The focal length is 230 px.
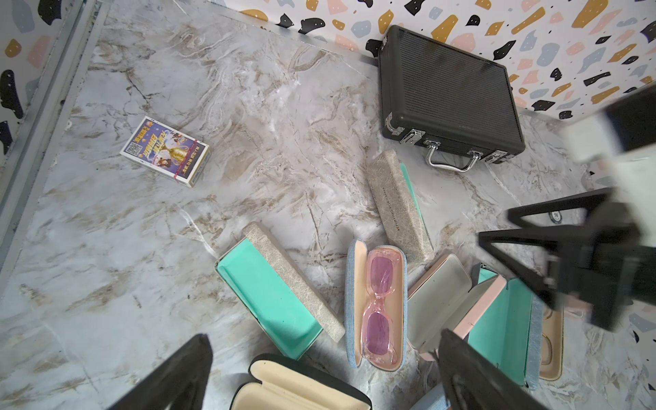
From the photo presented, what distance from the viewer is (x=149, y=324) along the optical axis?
0.902 feet

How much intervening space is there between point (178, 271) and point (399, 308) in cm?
29.7

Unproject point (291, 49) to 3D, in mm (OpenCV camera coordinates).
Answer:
(-62, -289, 435)

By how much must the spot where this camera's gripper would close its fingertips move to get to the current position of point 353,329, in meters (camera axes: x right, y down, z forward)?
(0.037, 0.087, 0.195)

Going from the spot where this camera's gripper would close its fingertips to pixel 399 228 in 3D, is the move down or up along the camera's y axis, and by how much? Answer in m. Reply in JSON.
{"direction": "up", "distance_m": 0.029}

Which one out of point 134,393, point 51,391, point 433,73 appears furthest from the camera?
point 433,73

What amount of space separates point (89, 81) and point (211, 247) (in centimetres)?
27.8

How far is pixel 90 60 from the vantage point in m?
0.330

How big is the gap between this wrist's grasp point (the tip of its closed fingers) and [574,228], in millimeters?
205

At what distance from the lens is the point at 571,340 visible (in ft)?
1.495

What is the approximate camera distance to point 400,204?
1.102 feet

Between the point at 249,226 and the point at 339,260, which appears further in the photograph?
the point at 339,260

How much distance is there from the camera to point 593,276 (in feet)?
0.526

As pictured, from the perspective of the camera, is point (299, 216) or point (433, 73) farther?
point (433, 73)

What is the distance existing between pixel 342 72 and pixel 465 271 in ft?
1.381

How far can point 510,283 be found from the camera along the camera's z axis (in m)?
0.413

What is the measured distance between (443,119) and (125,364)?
1.843 ft

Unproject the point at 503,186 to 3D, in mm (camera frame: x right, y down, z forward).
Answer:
(395, -55, 506)

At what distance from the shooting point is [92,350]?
0.256m

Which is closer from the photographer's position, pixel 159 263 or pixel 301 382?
pixel 301 382

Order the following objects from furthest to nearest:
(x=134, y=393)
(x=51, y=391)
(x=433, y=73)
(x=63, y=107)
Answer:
1. (x=433, y=73)
2. (x=63, y=107)
3. (x=51, y=391)
4. (x=134, y=393)

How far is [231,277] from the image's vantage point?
309mm

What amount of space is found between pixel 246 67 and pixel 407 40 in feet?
0.989

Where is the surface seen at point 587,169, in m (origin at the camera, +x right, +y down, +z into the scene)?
(0.706, -0.110, 0.616)

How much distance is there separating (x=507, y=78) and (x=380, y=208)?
42.8cm

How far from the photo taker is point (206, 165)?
339mm

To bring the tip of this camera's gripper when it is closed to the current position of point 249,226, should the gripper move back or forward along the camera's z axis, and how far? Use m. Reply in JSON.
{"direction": "forward", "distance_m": 0.163}
